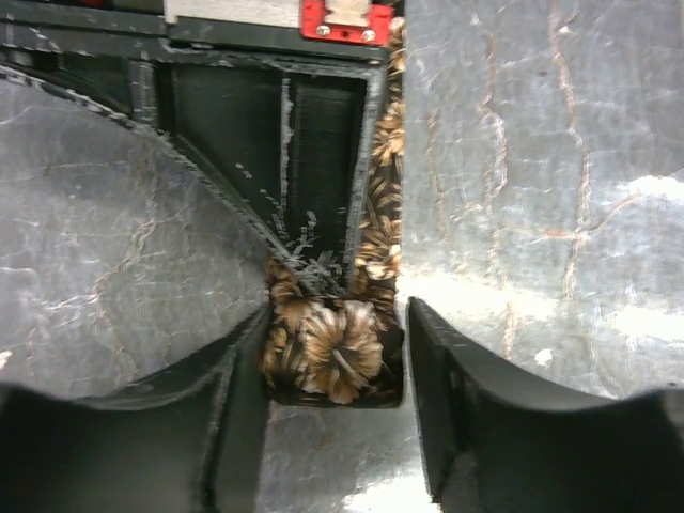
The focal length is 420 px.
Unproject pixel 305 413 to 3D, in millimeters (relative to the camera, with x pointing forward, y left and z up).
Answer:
(156, 16, -58)

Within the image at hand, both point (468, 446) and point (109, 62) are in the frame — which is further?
point (109, 62)

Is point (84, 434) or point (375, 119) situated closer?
point (84, 434)

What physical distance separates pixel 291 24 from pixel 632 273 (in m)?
0.174

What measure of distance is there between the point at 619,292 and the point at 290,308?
0.464 ft

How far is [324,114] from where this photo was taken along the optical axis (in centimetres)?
11.7

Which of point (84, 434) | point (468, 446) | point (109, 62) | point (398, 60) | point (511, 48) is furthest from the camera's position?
point (511, 48)

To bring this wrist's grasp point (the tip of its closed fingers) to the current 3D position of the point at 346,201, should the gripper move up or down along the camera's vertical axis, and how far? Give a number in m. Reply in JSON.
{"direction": "up", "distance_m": 0.036}

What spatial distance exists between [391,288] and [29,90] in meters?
0.164

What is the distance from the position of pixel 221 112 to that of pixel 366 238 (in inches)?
2.41

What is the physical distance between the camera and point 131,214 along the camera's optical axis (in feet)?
0.531

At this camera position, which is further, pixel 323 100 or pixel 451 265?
pixel 451 265

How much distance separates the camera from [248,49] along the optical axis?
9.9cm

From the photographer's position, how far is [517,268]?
176 millimetres

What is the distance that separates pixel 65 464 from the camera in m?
0.040

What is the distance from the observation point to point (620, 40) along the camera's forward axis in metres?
0.205

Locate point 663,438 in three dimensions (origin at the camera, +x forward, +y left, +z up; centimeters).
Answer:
(3.3, -2.5, -1.4)

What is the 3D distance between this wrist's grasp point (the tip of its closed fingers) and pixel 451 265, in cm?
5.2

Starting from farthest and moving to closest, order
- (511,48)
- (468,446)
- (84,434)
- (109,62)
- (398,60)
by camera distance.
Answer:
1. (511,48)
2. (398,60)
3. (109,62)
4. (468,446)
5. (84,434)

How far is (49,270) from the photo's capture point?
0.507 ft

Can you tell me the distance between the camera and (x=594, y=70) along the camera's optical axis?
0.657 ft

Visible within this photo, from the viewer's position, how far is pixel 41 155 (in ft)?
0.532

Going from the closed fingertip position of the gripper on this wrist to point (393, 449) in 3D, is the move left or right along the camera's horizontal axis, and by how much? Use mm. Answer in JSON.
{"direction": "right", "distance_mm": 19}

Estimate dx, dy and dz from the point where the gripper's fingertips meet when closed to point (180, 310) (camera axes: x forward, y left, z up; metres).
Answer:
(0.008, 0.061, -0.001)

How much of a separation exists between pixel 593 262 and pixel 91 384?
205 mm

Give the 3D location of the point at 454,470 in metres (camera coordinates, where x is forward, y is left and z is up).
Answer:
(0.082, -0.021, -0.042)

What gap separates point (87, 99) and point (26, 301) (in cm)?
9.0
